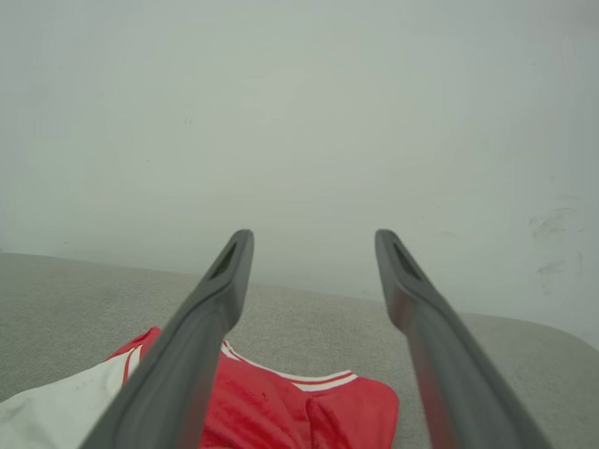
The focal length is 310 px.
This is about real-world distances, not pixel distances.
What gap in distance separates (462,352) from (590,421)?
14.21 inches

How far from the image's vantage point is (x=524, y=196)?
0.552 m

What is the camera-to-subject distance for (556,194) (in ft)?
1.772

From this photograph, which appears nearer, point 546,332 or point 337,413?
point 337,413

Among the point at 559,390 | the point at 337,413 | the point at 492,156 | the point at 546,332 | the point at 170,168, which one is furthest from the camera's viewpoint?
the point at 170,168

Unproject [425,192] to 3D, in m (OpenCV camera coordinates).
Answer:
(0.246, -0.063, 0.584)

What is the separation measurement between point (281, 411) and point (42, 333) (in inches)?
12.15

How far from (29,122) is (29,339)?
625 mm

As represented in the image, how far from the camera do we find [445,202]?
0.581 m

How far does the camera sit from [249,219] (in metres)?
0.669

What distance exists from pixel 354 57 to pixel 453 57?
17.4 cm

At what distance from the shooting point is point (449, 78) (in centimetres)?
52.3

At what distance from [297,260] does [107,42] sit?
60.8cm

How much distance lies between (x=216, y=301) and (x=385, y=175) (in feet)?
1.826

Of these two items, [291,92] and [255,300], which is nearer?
[255,300]

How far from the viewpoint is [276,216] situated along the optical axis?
0.655 metres

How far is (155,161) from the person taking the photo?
0.674m

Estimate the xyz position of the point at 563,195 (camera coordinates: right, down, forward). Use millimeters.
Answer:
(495, -54, 538)

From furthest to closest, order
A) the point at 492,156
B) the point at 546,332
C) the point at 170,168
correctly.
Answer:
the point at 170,168 > the point at 492,156 > the point at 546,332

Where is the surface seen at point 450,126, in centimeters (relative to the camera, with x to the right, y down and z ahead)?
(27.7, -18.1, 54.4)

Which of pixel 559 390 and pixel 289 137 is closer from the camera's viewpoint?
pixel 559 390

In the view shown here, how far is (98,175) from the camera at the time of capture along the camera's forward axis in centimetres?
71.1

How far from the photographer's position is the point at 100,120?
0.671 m
